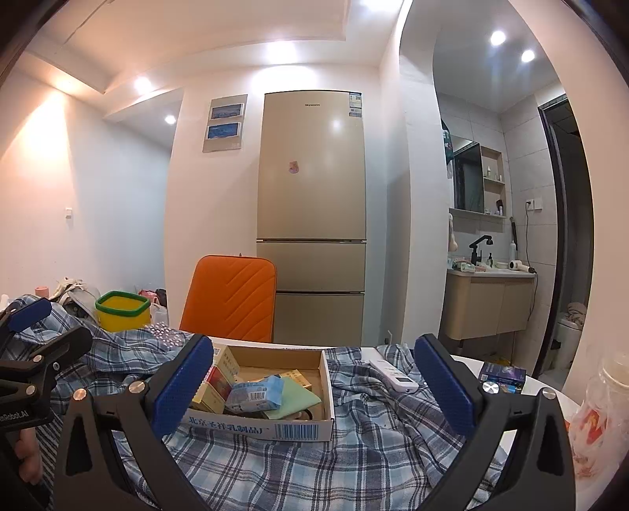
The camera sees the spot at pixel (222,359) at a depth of 0.263 metres.
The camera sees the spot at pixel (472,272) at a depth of 1.158 metres.
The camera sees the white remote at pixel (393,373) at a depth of 0.349 metres.
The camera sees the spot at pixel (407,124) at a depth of 1.125 metres.
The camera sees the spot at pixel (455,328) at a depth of 1.244 metres.
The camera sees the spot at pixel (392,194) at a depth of 1.467 metres.
